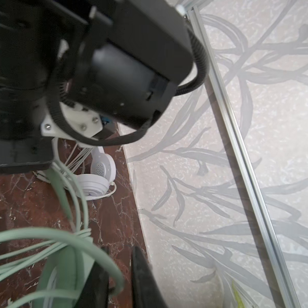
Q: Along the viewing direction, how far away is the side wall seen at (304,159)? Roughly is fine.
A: 53 cm
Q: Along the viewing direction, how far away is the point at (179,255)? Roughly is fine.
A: 66 cm
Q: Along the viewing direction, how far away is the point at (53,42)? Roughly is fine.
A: 9 cm
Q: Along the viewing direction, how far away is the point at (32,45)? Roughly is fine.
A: 8 cm
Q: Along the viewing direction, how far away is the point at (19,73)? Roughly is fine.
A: 9 cm
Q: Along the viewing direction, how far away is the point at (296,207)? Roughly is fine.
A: 54 cm
